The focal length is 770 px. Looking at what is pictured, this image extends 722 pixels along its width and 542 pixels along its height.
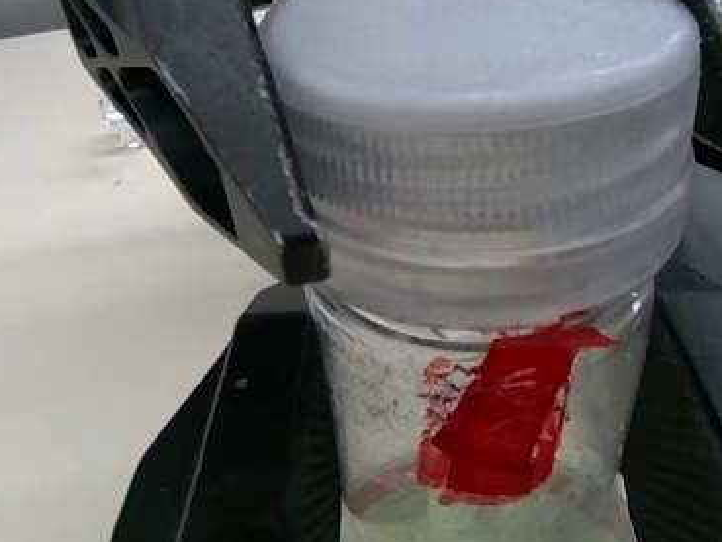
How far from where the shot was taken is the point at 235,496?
0.197ft

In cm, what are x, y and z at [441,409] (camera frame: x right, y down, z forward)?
(0.7, 1.2, 6.5)

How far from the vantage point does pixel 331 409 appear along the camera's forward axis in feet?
0.241

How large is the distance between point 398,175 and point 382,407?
0.93 inches

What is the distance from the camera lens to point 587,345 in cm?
6.3

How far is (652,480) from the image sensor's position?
72 millimetres

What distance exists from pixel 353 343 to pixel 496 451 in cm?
1.5

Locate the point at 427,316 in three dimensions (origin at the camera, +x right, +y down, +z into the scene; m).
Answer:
(0.005, 0.003, 0.059)

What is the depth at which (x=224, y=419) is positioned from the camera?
0.213ft

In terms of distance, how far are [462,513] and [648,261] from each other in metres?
0.030

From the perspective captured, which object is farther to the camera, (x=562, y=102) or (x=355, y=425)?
(x=355, y=425)

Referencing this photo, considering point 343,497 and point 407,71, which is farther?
point 343,497

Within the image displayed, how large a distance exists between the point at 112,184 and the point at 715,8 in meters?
0.399

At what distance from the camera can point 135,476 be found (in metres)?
0.064

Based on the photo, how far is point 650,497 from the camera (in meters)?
0.073

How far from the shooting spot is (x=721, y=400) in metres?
0.062

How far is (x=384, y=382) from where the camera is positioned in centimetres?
6.6

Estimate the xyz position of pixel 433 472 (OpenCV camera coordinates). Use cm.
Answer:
(0.6, 1.8, 7.0)
